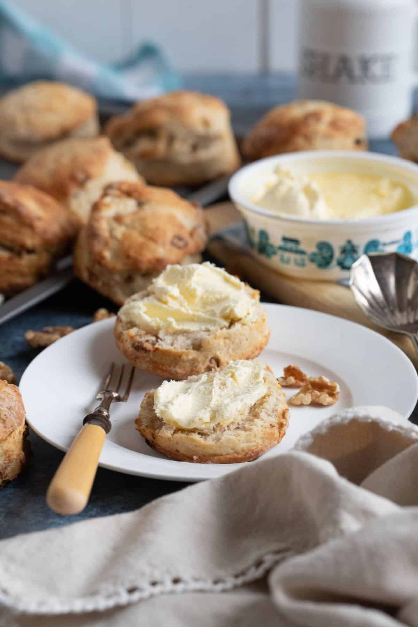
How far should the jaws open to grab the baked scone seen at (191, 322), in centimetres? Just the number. 7.1
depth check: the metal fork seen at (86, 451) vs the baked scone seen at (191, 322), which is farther baked scone
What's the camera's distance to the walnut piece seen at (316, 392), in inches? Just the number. 20.3
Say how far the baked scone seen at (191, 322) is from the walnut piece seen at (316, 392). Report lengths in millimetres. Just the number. 69
